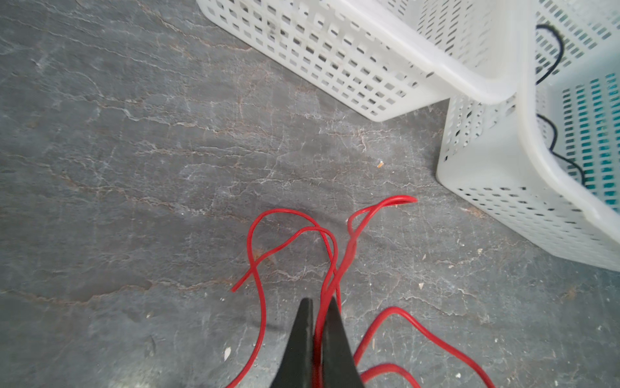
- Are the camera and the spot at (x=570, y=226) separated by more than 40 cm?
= No.
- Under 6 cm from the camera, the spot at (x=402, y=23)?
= No.
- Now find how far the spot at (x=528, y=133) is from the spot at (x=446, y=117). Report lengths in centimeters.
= 15.5
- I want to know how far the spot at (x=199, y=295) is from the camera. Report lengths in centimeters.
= 14.2
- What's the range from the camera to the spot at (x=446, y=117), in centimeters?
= 26.3
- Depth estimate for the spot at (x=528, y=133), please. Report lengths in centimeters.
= 12.3
